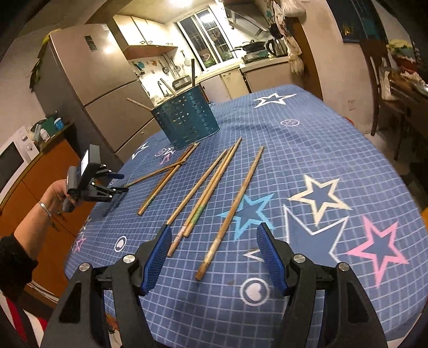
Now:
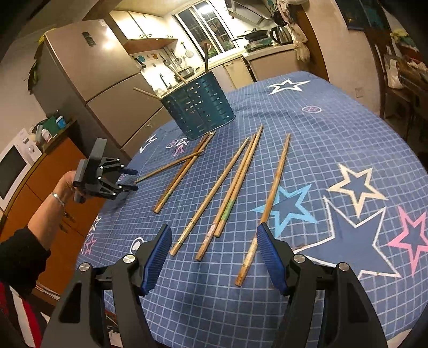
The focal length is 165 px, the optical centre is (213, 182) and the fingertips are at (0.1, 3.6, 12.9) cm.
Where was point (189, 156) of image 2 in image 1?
[173, 165]
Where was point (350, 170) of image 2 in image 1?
[314, 180]
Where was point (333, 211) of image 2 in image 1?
[290, 219]
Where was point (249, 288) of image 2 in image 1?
[207, 283]
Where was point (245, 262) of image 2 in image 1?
[206, 259]
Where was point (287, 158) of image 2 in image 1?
[256, 169]
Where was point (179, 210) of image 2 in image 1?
[159, 213]
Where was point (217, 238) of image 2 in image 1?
[186, 238]
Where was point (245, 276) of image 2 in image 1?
[204, 272]
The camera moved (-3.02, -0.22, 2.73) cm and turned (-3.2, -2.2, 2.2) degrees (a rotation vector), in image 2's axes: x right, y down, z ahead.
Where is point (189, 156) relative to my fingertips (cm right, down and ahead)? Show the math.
Match in image 1: (173, 165)
Lens distortion: too large to triangulate
Depth: about 34.8 cm
Right of the camera = (x - centre x) * depth / focal length = (189 - 213) * 34.8 / 165 = -5.1 cm
Down from the camera = (y - centre y) * depth / focal length = (156 - 182) * 34.8 / 165 = -5.5 cm
Offset = (right, down, depth) - fingertips = (-5.1, -5.5, 34.8) - (0.1, 3.6, 12.9) = (-5.2, -9.1, 21.9) cm
Between the fingers? no
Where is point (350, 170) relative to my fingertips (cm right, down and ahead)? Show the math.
Match in image 1: (314, 180)
Lens distortion: too large to triangulate
Depth: about 14.8 cm
Right of the camera: about 16.5 cm
Down from the camera: about -1.5 cm
Offset = (right, down, depth) - fingertips = (16.5, -1.5, 14.8) - (0.1, 3.6, 12.9) = (16.4, -5.1, 1.9) cm
Between the fingers? no
